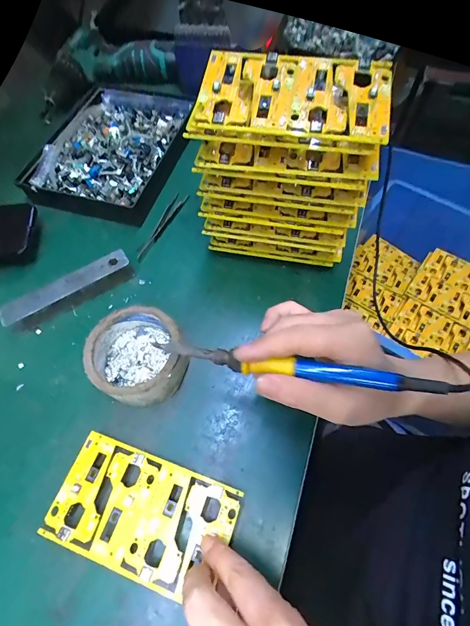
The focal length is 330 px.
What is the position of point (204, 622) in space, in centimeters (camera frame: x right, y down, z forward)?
(-1.6, 16.6, 17.6)

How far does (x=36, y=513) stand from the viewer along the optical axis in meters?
0.276

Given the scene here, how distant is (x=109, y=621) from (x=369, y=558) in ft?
0.715

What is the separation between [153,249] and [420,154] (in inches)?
50.29

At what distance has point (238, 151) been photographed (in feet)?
0.875

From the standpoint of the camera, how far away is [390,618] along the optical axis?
26.9 cm

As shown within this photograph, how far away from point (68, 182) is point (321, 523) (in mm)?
492

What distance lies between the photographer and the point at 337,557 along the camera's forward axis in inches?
11.77

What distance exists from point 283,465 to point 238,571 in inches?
3.76

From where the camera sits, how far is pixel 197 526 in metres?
0.251

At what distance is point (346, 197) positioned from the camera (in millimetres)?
280

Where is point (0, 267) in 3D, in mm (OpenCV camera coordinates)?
(-280, -55, 393)

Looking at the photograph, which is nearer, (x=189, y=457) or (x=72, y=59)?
(x=189, y=457)

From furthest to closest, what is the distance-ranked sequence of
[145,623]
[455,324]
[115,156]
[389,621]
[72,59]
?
[455,324], [72,59], [115,156], [389,621], [145,623]

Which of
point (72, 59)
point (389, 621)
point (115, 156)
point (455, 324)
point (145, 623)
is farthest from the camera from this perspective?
point (455, 324)

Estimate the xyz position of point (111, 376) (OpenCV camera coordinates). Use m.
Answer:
(-0.120, 0.062, 0.320)

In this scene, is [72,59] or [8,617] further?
[72,59]

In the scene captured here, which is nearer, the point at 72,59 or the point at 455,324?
the point at 72,59

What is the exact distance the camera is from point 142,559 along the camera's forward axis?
0.792 ft

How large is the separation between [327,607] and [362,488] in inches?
3.93

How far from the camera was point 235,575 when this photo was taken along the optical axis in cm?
20.1

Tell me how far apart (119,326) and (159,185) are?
213 millimetres

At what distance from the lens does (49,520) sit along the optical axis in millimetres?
255
